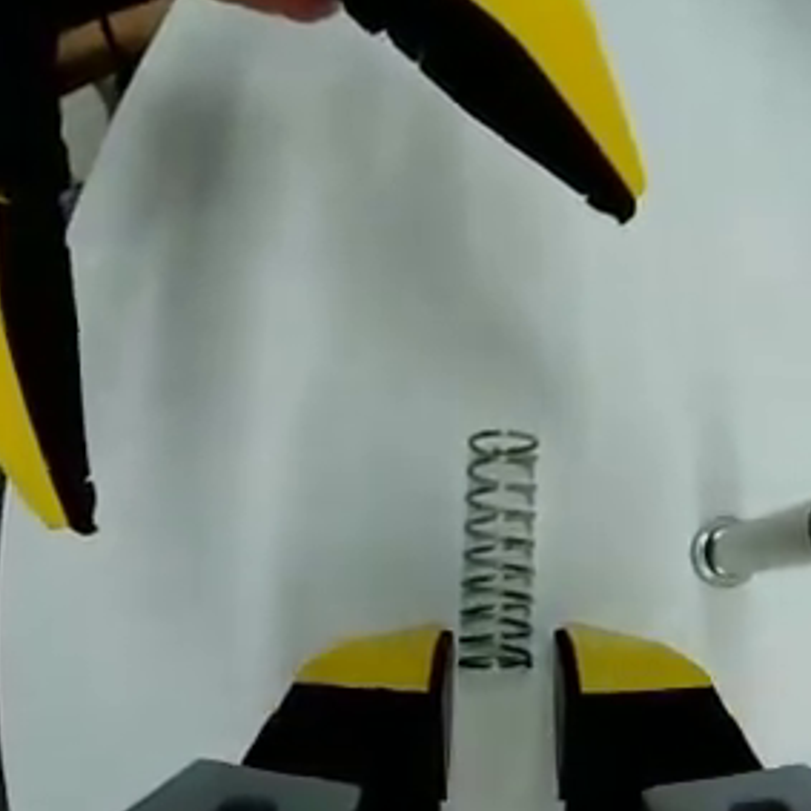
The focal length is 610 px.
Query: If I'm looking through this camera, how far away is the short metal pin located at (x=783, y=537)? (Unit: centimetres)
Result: 8.6 centimetres
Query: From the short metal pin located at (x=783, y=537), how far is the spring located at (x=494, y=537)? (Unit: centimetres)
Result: 6.7 centimetres
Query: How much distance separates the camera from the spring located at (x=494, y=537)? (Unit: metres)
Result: 0.134 metres
